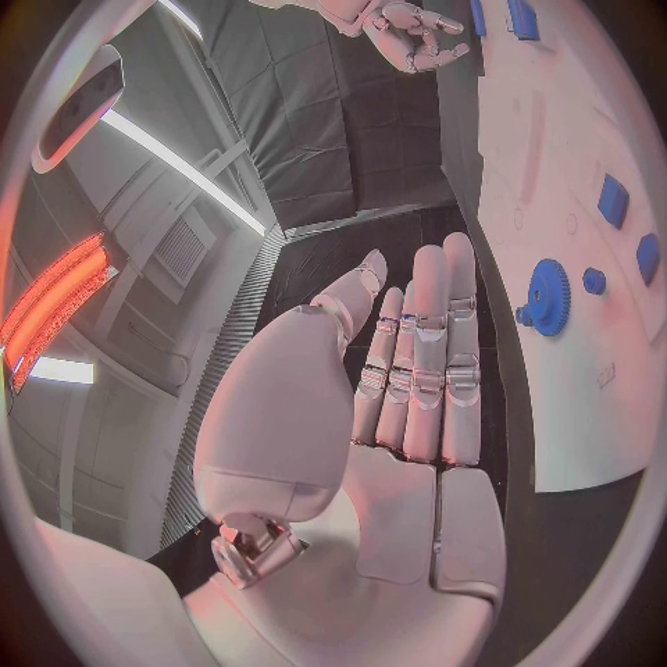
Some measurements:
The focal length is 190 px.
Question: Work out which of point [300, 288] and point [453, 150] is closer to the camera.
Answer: point [453, 150]

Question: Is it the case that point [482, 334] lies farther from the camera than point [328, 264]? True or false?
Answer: false

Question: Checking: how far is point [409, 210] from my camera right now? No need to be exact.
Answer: roughly 0.97 m

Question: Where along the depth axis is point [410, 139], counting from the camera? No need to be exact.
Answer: roughly 0.74 m

